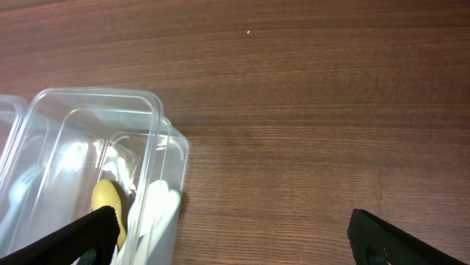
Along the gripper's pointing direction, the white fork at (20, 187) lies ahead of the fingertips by 3.7 in.
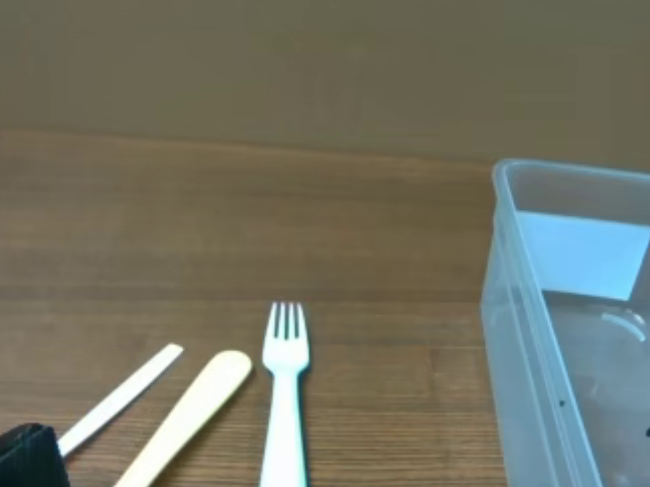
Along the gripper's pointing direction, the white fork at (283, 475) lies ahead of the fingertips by 5.6 in.
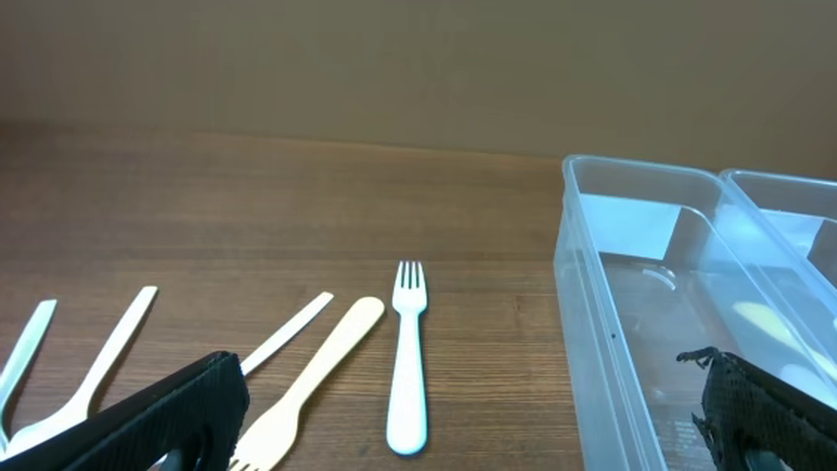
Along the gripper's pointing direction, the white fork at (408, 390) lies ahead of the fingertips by 5.6 in.
